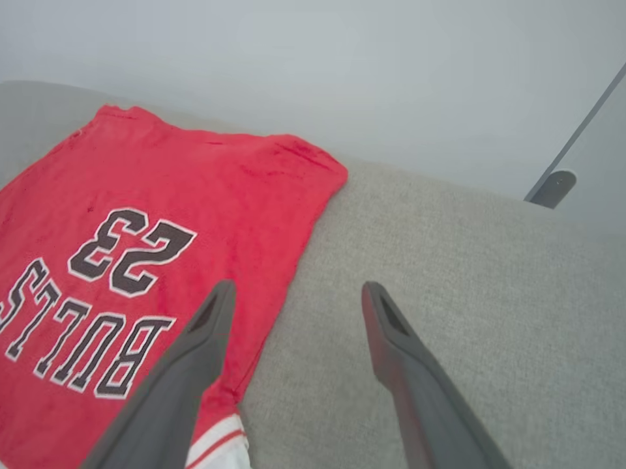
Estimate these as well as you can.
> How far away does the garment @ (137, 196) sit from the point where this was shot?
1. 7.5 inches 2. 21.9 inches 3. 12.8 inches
3
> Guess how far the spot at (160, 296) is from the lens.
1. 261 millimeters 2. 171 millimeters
1
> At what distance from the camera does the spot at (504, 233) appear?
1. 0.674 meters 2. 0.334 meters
2
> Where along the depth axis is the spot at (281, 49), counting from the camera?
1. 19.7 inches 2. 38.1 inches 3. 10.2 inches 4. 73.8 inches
1
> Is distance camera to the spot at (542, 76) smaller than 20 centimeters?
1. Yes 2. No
2
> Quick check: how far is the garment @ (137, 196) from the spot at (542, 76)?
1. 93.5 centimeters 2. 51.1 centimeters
2
